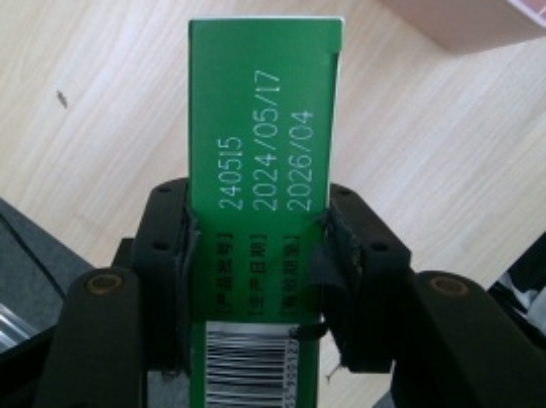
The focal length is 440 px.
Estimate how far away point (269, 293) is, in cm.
9.3
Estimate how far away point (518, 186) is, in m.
0.338
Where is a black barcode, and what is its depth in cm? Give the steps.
Position in the image: (251, 350)
Edge pixels: (206, 377), (295, 381)
Span in pixels = √((295 - 206)² + (381 - 377)²) = 89 px
Real span ≈ 1.9 cm
Distance = focal length · real span / span in pixels = 440 · 1.9 / 89 = 9.4 cm
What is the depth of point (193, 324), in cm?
9.5
